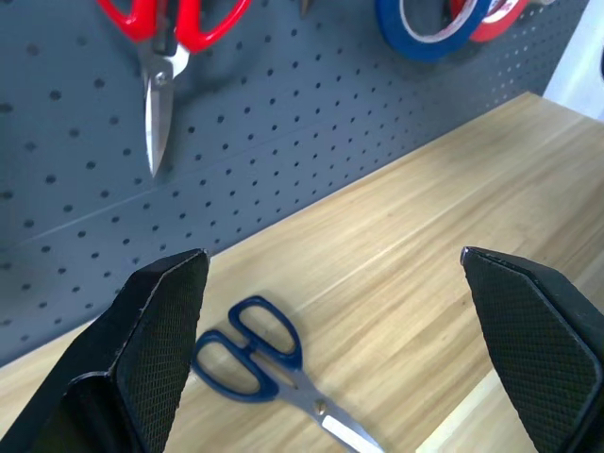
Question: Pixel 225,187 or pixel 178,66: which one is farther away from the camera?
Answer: Looks like pixel 225,187.

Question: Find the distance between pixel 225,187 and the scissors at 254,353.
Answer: Approximately 5.6 inches.

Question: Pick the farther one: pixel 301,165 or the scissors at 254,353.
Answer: I'd go with pixel 301,165.

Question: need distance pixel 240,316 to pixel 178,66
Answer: Close to 7.8 inches.

